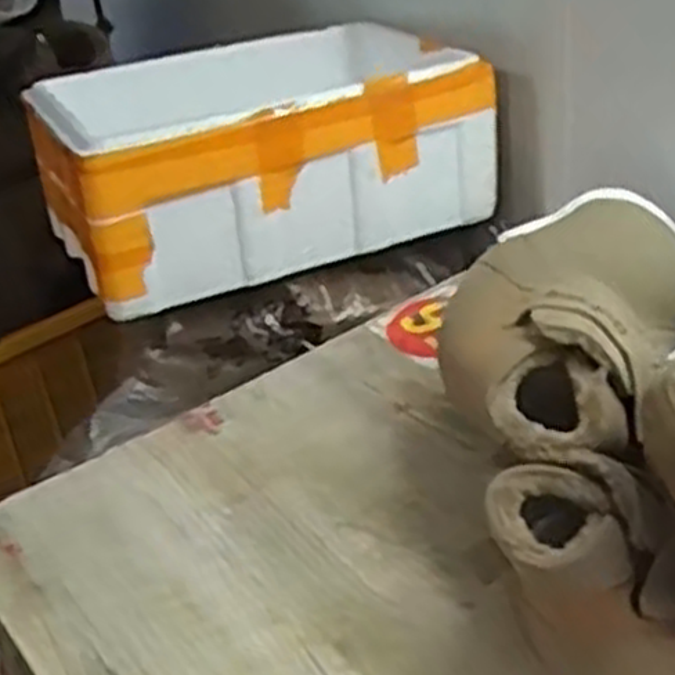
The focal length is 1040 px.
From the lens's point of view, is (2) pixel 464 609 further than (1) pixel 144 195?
No

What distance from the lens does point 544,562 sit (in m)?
0.542

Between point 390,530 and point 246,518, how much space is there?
10.3cm

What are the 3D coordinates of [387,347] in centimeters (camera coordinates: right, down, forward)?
(4.4, 0.9, 92.3)

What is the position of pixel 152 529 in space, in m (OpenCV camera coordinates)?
(-0.131, 0.135, 0.746)

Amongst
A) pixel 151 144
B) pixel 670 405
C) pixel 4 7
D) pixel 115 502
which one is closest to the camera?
pixel 670 405

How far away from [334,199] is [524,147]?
21.8 cm

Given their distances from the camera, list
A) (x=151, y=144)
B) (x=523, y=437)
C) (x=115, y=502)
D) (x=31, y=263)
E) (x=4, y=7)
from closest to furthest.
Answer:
1. (x=523, y=437)
2. (x=115, y=502)
3. (x=151, y=144)
4. (x=4, y=7)
5. (x=31, y=263)

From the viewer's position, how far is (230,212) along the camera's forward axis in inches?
35.93

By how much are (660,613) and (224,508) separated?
0.324 metres

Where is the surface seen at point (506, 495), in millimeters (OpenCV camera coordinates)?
(94, 88, 588)

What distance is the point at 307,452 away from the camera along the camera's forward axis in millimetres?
804

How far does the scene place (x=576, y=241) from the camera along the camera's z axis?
0.821 m

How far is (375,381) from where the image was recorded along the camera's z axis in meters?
0.892

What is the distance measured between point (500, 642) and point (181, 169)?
1.532 feet

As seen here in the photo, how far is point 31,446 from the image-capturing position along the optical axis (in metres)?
1.486

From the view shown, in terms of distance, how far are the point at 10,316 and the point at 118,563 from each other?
0.720 m

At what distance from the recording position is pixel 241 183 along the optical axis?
0.896 metres

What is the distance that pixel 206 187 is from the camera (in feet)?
2.937

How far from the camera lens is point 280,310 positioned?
100.6cm

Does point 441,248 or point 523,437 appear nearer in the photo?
point 523,437

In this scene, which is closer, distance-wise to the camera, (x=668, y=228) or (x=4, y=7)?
(x=668, y=228)

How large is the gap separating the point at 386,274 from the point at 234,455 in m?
0.307
